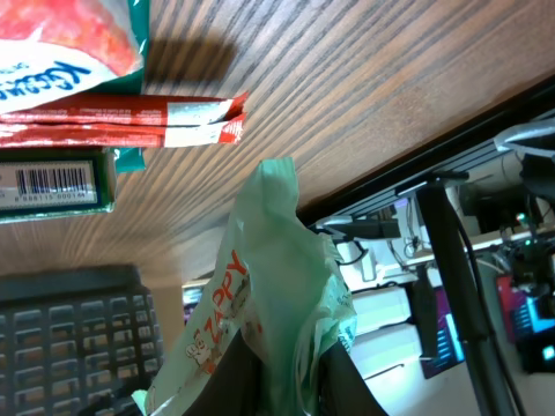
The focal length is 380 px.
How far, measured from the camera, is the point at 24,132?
0.129 meters

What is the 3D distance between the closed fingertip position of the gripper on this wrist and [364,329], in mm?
486

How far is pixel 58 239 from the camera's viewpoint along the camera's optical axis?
35.1 cm

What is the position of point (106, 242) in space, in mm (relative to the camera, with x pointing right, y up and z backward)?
(-178, -36, -395)

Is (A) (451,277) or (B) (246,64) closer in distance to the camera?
(B) (246,64)

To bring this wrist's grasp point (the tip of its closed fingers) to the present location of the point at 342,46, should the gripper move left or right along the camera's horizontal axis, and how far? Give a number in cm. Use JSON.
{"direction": "right", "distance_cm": 2.4}

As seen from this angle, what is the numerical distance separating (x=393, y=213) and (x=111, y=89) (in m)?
0.333

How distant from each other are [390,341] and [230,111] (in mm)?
507

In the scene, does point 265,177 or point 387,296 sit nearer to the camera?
point 265,177

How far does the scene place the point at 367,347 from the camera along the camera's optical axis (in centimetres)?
53.3

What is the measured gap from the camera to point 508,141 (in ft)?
0.768

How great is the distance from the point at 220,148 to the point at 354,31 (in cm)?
10.8

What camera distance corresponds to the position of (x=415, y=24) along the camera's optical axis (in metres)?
0.148

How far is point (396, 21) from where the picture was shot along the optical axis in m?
0.143

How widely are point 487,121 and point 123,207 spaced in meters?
0.273

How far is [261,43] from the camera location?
14.2 centimetres

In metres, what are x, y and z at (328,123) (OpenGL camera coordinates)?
(0.030, 0.050, -0.220)

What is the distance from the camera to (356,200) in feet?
1.153

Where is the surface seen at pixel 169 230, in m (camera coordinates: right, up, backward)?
(-0.113, -0.024, -0.397)

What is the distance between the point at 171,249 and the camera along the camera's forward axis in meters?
0.497

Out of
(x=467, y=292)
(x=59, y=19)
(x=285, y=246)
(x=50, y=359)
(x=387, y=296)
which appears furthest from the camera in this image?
(x=387, y=296)

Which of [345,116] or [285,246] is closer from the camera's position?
[285,246]

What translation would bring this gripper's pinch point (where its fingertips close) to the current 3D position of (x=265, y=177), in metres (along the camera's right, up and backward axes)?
(-0.006, 0.044, -0.024)

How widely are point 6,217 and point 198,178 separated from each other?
133mm

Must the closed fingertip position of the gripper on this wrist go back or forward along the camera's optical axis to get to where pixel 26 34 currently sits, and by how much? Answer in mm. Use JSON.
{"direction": "back", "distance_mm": 26}

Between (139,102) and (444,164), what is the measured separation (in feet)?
0.762

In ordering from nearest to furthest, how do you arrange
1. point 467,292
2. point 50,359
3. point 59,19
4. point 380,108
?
1. point 59,19
2. point 380,108
3. point 467,292
4. point 50,359
